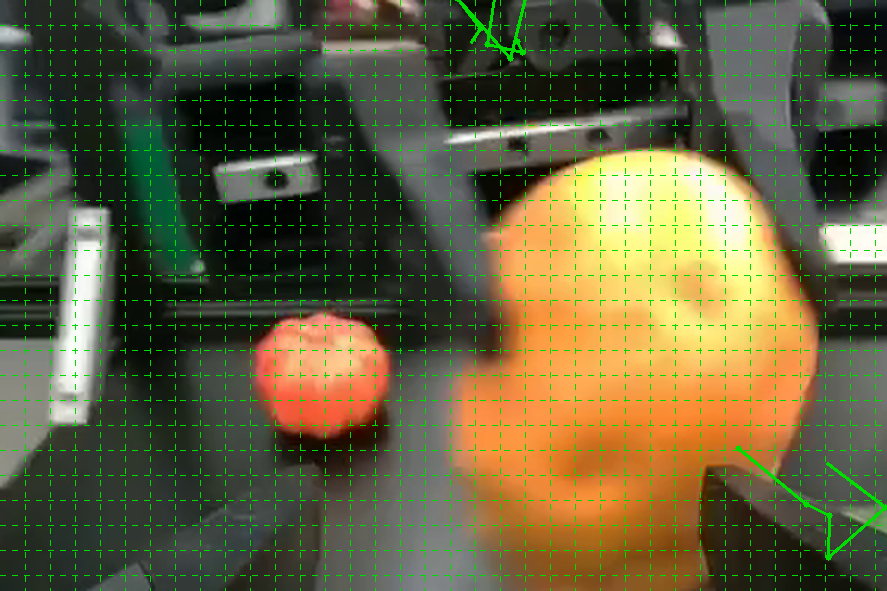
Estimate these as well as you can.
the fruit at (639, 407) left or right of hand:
Right.
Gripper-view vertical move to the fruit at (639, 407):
Up.
